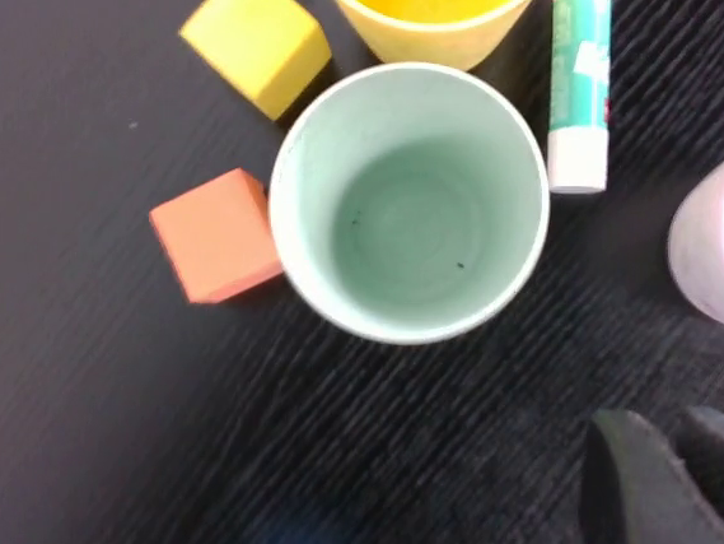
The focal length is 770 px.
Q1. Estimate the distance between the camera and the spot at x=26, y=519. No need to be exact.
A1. 32cm

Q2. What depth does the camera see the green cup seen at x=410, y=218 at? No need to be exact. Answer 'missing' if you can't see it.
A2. 28cm

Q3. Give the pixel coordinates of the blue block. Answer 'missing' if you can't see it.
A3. missing

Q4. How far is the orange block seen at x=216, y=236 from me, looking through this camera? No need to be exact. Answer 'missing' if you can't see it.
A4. 27cm

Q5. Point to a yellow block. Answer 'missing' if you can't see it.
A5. x=257, y=36

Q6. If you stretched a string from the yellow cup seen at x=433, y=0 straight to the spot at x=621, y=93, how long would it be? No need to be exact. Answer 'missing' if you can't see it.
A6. 8cm

